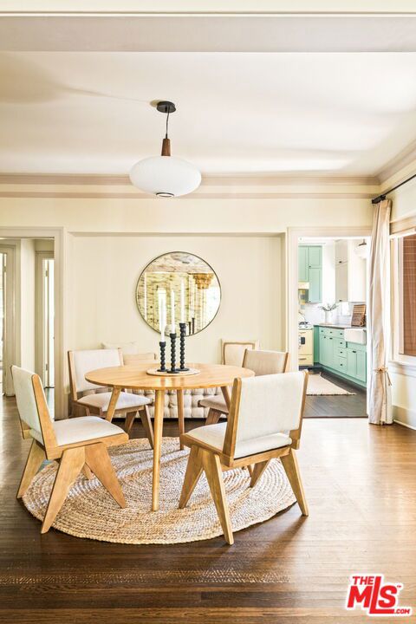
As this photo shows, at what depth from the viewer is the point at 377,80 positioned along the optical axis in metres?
2.68

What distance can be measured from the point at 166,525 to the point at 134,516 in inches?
8.2

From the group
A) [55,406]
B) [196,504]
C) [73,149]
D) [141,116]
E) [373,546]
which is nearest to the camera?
[373,546]

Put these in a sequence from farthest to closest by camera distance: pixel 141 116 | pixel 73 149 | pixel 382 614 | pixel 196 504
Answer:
pixel 73 149 > pixel 141 116 > pixel 196 504 > pixel 382 614

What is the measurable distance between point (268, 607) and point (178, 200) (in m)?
3.85

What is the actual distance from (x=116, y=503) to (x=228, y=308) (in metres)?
2.77

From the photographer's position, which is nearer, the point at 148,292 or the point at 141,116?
the point at 141,116

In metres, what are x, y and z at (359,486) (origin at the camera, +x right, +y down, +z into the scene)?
(0.99, 1.14, 2.72)

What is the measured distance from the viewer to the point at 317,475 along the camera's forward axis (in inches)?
115

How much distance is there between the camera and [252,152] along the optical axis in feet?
12.8

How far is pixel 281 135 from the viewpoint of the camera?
3.53 metres

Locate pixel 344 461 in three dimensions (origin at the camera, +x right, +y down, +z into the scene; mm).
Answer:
(1044, 1144, 3191)

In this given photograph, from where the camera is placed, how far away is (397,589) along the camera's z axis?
5.63 feet

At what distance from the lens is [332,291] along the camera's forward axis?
8.47 m

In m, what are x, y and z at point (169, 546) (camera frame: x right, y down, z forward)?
(-0.19, 1.14, 2.03)

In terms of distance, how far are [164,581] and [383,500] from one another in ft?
4.79

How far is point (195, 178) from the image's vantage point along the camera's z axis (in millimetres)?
2738

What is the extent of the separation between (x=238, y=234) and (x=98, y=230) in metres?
1.55

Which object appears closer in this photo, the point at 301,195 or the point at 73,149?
the point at 73,149

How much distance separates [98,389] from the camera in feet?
13.5

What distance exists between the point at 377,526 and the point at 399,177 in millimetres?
3309

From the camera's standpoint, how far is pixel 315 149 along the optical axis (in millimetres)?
3838

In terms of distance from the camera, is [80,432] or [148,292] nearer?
[80,432]
